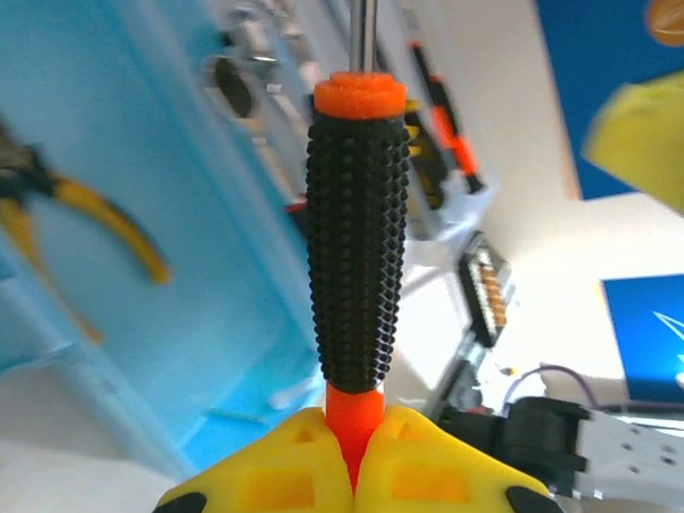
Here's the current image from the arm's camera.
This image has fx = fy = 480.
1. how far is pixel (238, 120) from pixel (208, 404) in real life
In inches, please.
roughly 7.0 inches
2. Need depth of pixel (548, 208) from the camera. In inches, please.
It's 25.9 inches away.
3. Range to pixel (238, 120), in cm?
The depth is 23.7 centimeters.
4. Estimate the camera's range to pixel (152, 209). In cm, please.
Roughly 28.5 centimeters from the viewpoint.
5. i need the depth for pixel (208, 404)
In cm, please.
Maybe 30.0 centimeters.
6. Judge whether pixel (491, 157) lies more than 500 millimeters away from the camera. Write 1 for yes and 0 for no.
1
